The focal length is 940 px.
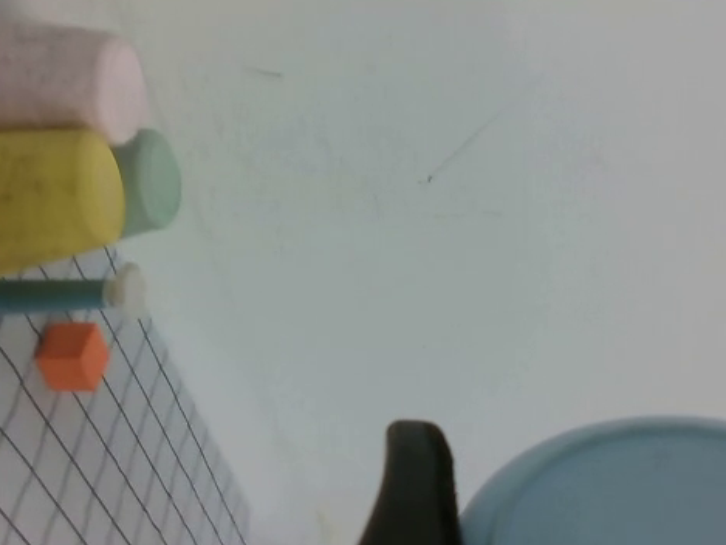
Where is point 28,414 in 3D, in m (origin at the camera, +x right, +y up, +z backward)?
(-0.251, -0.106, -0.704)

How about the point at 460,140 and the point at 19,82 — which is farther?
the point at 460,140

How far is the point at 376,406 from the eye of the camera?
3.182 feet

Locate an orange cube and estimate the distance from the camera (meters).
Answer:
[71, 356], 0.714 meters

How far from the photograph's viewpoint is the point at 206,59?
721 mm

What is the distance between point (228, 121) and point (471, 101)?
7.69 inches

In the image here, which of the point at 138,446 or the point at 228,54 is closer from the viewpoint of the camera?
the point at 228,54

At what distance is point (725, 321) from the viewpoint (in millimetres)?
826

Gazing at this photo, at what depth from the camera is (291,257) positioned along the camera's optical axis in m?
0.845

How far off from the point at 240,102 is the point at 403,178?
14.5 centimetres

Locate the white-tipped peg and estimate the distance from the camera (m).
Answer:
[37, 290], 0.556 m

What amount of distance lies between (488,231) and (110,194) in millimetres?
370

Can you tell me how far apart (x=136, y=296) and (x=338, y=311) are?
13.65 inches

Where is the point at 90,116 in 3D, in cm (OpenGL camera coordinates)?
(-15.1, 8.7, -52.0)

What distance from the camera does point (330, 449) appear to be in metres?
1.034

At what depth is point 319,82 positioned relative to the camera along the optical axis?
722mm

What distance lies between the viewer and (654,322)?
837 millimetres

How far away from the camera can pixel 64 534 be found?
74.5 centimetres

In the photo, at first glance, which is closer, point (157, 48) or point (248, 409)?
point (157, 48)
